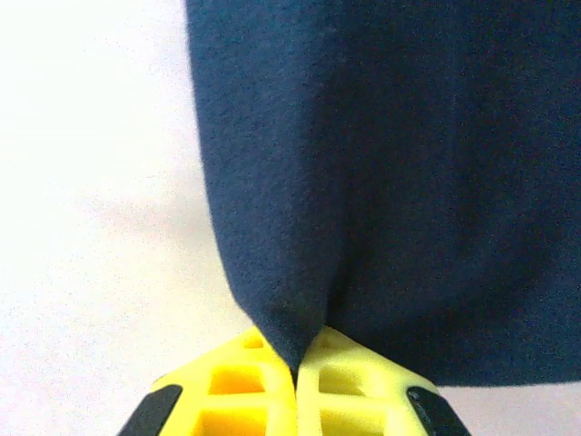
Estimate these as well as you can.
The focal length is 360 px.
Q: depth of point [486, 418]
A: 12.5 cm.
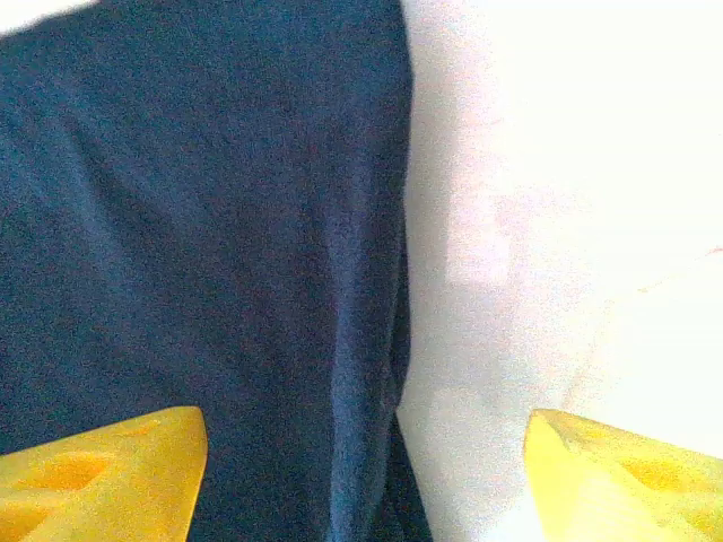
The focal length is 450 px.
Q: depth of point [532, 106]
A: 11.6 cm.
